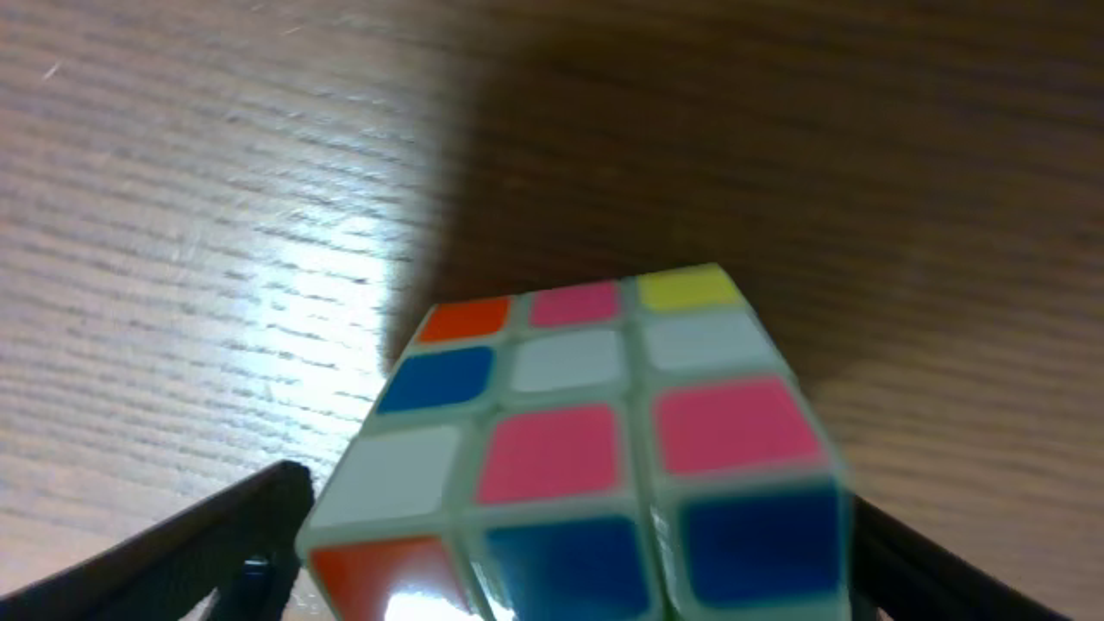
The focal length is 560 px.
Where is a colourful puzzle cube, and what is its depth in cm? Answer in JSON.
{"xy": [589, 476], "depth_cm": 5.9}
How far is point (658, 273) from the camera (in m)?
0.102
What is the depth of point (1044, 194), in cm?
9.3
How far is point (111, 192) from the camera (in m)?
0.102
